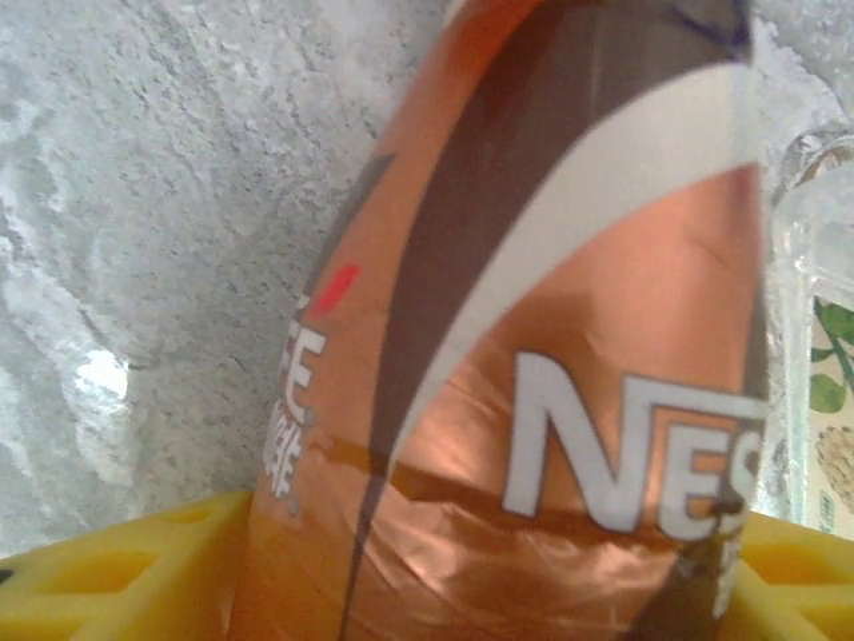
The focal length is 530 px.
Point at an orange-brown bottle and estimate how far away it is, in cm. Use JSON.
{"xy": [534, 334], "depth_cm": 5.4}
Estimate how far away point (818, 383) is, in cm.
11.3
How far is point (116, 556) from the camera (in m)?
0.070
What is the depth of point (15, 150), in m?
0.076
